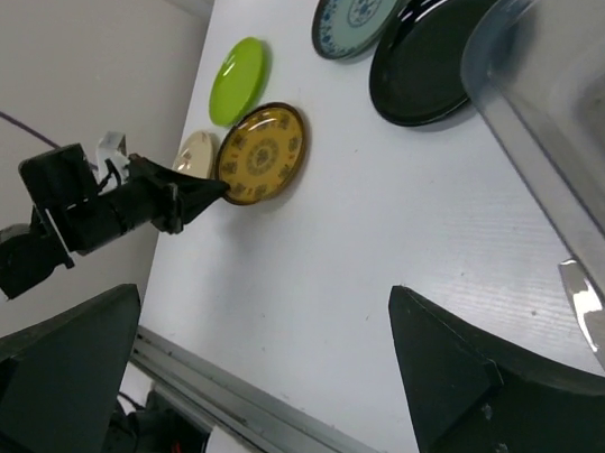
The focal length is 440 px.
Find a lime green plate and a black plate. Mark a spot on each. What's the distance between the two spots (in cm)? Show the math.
Lime green plate: at (240, 77), depth ~ 71.7 cm
Black plate: at (415, 79), depth ~ 42.1 cm
Difference in the image plane ~ 22.2 cm
Depth difference = 71.7 - 42.1 = 29.6 cm
Straight-line distance = sqrt(difference in the image plane**2 + depth difference**2) = sqrt(22.2**2 + 29.6**2) = 37.0 cm
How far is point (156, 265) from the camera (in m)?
0.839
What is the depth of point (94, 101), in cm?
84.0
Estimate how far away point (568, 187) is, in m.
0.221
